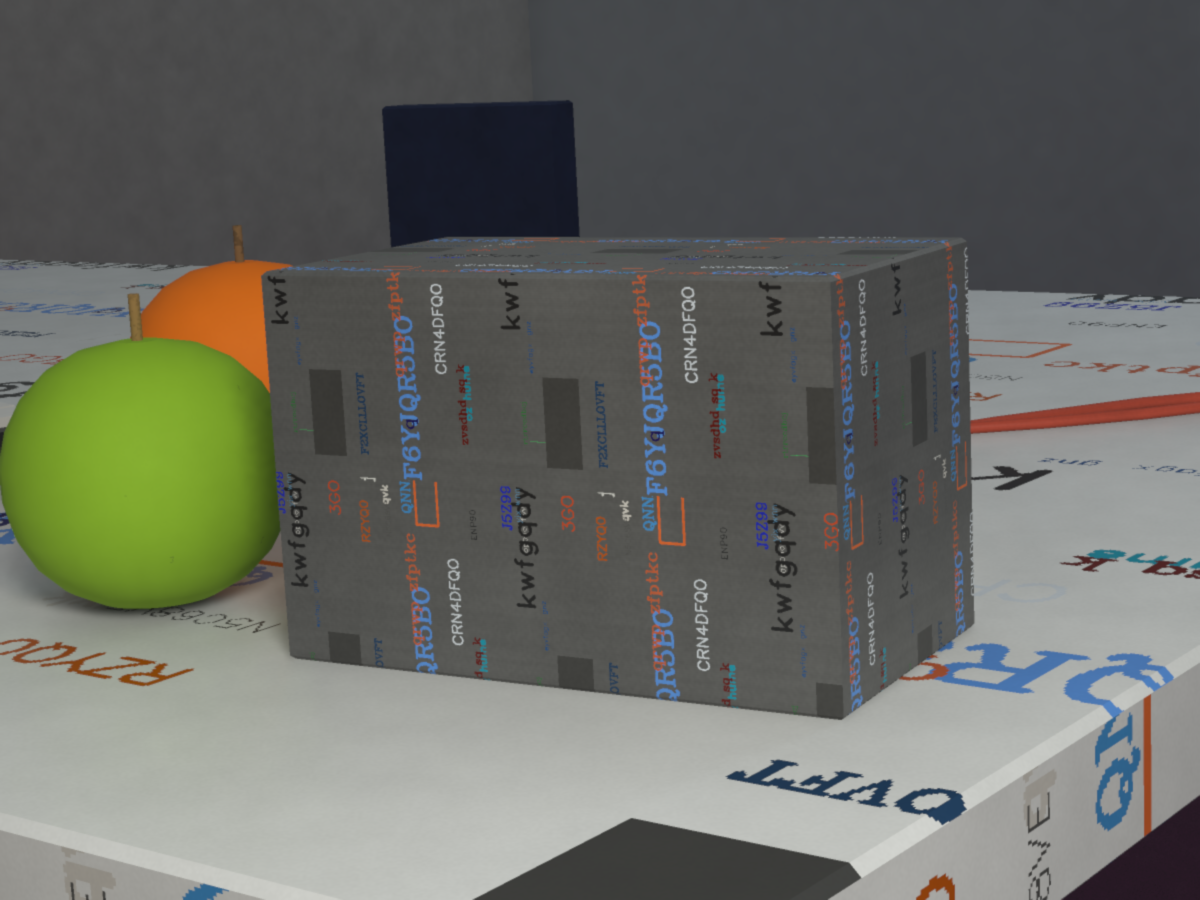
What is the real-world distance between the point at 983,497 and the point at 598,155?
15.571 feet

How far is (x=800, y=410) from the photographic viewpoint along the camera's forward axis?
38.9 cm

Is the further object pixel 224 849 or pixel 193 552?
pixel 193 552

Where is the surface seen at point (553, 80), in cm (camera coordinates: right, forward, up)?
(-10.9, 530.9, 86.3)

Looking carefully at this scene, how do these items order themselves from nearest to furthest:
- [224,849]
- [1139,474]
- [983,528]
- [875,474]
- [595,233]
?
1. [224,849]
2. [875,474]
3. [983,528]
4. [1139,474]
5. [595,233]

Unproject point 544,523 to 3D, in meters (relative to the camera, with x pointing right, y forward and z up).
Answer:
(-0.010, 0.419, -0.014)

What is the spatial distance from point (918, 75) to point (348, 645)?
4406mm

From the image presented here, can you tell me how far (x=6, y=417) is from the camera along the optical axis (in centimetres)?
67.0

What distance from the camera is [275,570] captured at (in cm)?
53.2

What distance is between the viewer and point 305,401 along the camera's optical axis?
440 millimetres

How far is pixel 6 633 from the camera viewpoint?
486mm

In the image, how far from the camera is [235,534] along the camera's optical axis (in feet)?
1.58

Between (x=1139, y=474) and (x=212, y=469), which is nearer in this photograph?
(x=212, y=469)

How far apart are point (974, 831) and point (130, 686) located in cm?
17.2

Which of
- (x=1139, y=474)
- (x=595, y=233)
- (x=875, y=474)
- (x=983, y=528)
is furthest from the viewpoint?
(x=595, y=233)

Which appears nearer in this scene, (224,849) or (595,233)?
(224,849)

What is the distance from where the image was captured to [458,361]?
1.382 feet

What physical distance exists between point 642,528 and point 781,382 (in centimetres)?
4.0

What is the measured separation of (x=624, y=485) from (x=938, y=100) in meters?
4.41

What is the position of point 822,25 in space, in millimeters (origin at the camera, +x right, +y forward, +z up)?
(473, 4838, 903)

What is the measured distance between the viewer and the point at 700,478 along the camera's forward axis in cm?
40.1

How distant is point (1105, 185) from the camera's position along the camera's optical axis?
450.4cm

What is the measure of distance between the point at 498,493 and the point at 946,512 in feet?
0.28
